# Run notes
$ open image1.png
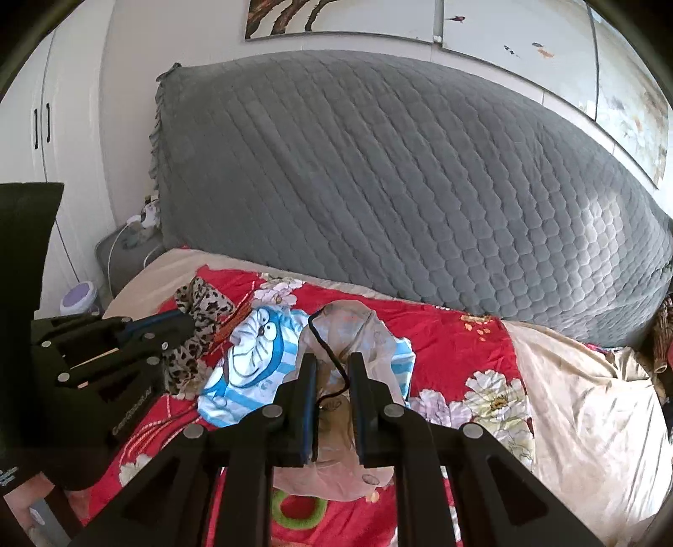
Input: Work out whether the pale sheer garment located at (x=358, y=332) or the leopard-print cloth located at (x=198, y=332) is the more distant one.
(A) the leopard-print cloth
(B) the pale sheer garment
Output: (A) the leopard-print cloth
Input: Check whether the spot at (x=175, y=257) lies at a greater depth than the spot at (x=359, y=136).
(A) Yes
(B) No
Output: (A) Yes
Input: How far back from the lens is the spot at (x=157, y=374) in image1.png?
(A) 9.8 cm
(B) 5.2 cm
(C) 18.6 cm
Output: (A) 9.8 cm
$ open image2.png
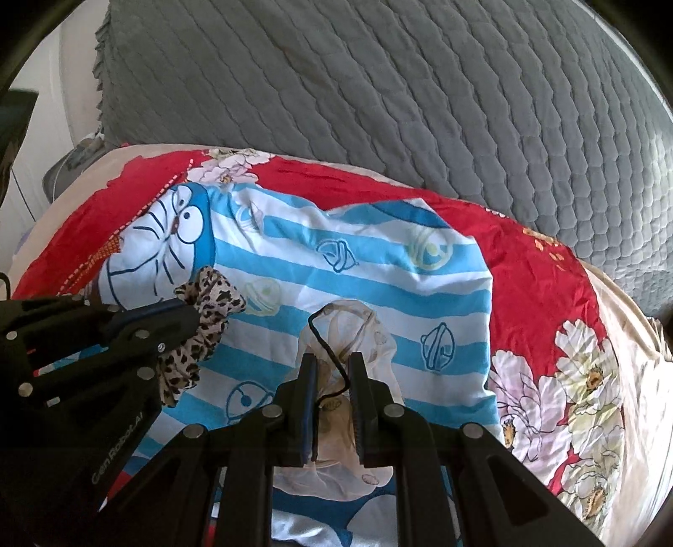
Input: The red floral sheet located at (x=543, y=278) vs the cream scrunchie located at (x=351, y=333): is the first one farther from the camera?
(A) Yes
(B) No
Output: (A) Yes
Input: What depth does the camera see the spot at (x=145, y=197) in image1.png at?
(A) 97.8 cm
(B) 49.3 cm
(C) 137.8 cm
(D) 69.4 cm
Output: (A) 97.8 cm
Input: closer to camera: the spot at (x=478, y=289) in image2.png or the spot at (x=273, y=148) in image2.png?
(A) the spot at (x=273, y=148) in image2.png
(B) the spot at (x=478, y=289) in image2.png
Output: (B) the spot at (x=478, y=289) in image2.png
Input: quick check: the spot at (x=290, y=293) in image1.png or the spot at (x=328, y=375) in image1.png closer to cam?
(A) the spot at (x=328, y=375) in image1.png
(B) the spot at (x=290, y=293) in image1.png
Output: (A) the spot at (x=328, y=375) in image1.png
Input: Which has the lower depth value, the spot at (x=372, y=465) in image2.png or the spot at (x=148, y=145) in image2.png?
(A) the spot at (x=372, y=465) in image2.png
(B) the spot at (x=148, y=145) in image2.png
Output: (A) the spot at (x=372, y=465) in image2.png
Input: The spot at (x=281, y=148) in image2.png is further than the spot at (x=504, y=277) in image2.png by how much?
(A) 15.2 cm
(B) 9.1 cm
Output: (A) 15.2 cm
